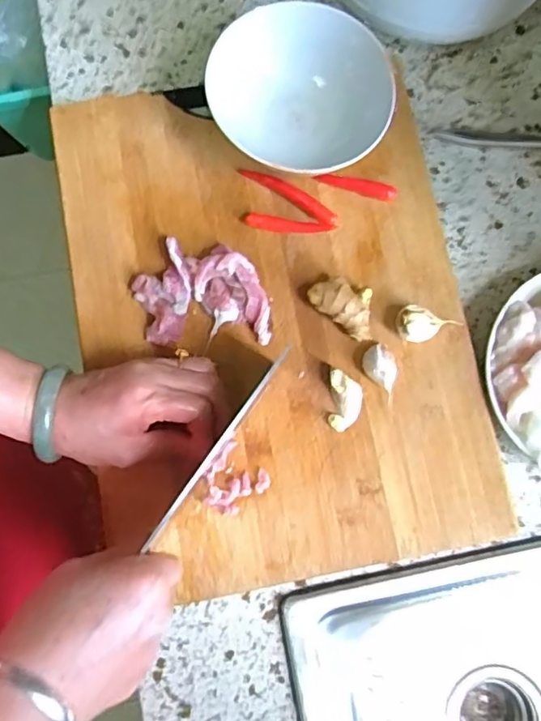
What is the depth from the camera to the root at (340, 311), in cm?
43.4
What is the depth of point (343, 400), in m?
0.42
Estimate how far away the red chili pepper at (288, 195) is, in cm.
45.4
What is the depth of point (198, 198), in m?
0.42
